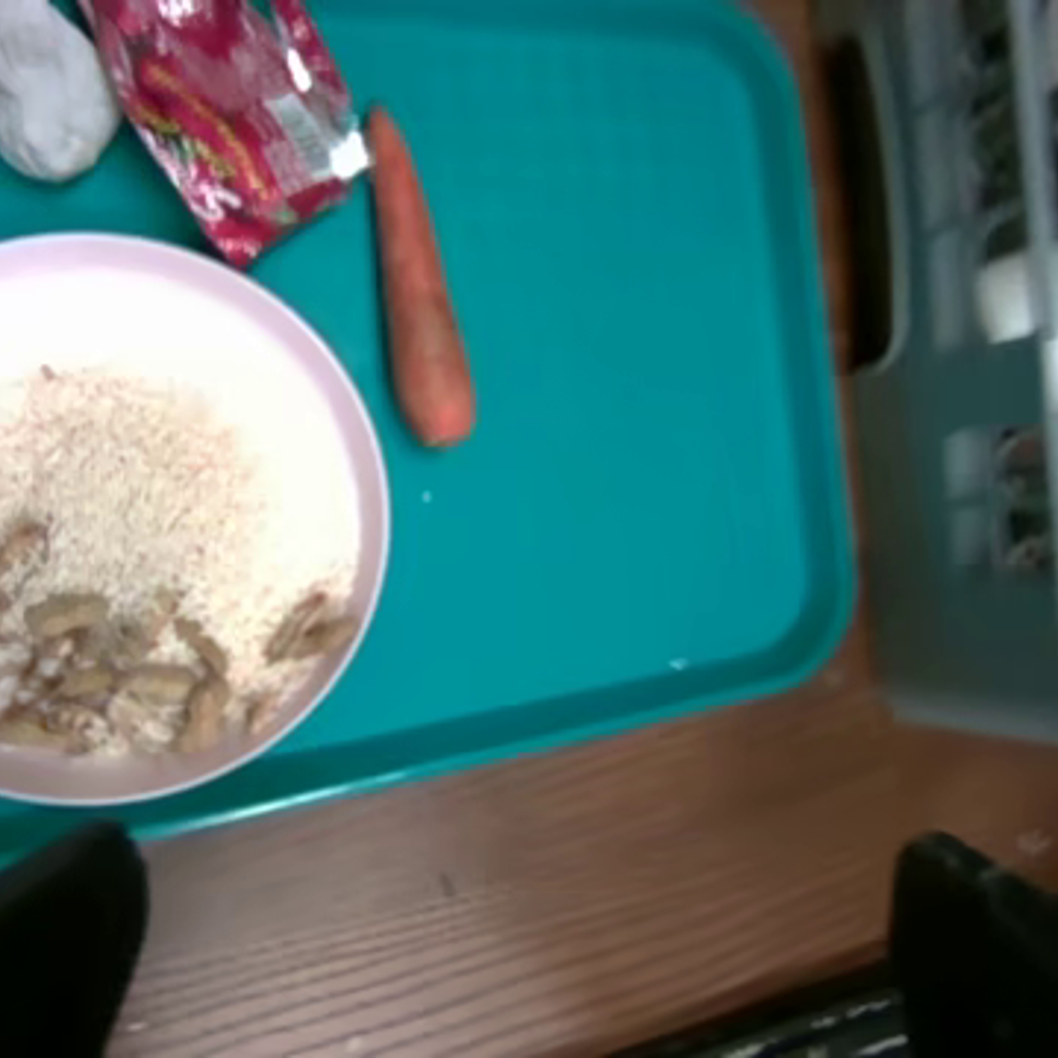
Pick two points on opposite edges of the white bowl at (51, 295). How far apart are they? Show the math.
Real size ≈ 18.4 cm
Edges: (79, 236), (79, 803)
Size in pixels = 803 − 236 = 567 px
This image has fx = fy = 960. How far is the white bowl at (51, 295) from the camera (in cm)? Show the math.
Distance from the camera = focal length × real size ÷ size in pixels = 960 × 18.4 ÷ 567 = 31.2 cm
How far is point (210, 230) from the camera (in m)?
0.31
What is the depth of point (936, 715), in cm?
43.6
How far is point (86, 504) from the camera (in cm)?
31.5
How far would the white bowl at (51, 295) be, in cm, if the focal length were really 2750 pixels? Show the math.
Distance from the camera = focal length × real size ÷ size in pixels = 2750 × 18.4 ÷ 567 = 89.2 cm
